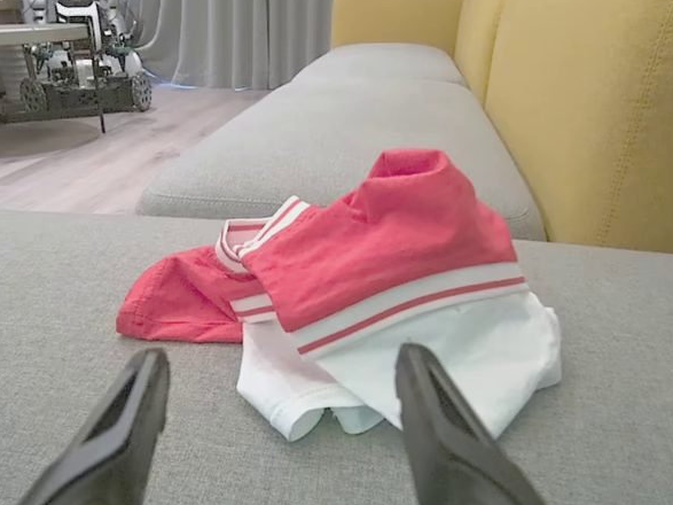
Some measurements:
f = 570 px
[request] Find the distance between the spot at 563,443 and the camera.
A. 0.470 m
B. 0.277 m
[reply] B
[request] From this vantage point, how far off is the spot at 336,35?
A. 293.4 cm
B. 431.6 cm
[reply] A
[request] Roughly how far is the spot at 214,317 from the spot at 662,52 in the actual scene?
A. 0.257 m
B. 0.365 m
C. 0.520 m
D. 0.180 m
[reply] C
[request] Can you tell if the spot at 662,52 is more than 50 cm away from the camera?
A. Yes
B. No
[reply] A
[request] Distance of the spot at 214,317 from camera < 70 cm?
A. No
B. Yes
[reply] B
